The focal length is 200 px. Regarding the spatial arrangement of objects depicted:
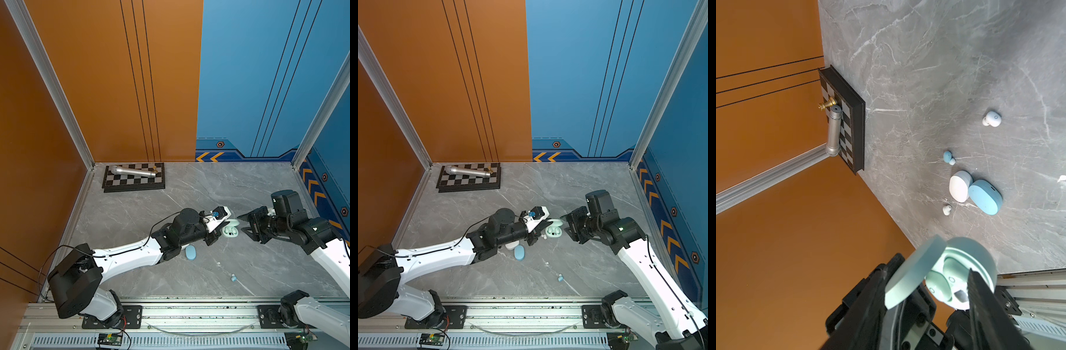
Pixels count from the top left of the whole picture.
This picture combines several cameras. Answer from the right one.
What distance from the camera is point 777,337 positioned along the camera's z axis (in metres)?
0.675

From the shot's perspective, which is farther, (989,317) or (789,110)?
(789,110)

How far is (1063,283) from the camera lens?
287mm

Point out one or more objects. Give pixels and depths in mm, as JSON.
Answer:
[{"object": "white case", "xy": [960, 189], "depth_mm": 344}, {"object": "mint green case", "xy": [983, 257], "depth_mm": 108}, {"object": "blue case", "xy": [985, 196], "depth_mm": 303}]

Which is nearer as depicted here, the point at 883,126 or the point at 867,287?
the point at 867,287

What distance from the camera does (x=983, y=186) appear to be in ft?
1.006

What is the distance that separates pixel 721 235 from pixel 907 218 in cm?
61.9

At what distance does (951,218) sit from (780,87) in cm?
59.0

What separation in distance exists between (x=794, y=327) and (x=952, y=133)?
74.1 cm

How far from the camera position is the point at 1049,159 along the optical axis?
21.6 cm

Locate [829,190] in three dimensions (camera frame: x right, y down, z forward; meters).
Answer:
(-0.247, 0.062, 0.894)

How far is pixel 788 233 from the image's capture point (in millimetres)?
803

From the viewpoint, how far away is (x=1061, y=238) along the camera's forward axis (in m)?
0.251

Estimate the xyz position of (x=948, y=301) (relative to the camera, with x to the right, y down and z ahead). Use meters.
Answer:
(0.040, 0.082, 0.133)

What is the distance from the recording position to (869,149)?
2.161 feet

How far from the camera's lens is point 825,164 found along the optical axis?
3.102 feet

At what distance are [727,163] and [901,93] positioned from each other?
637mm

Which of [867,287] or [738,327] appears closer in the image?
[867,287]
